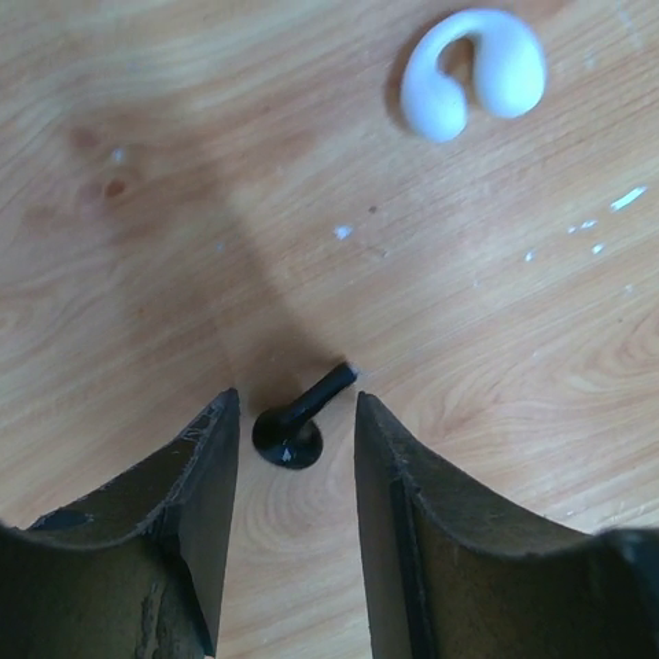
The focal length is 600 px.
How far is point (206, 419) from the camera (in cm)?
12.1
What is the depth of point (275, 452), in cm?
15.3
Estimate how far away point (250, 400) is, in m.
0.15
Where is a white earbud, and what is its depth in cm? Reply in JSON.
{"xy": [511, 61], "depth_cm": 11.5}
